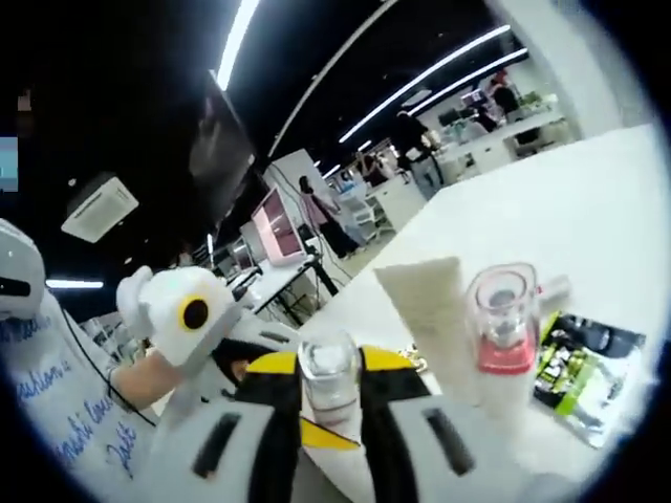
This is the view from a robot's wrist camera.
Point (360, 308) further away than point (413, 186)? no
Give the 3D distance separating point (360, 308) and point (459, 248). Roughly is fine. 27 cm
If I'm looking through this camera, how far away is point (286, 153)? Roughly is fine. 467 cm
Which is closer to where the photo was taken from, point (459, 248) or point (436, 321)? point (436, 321)
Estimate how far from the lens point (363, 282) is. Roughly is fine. 62 cm
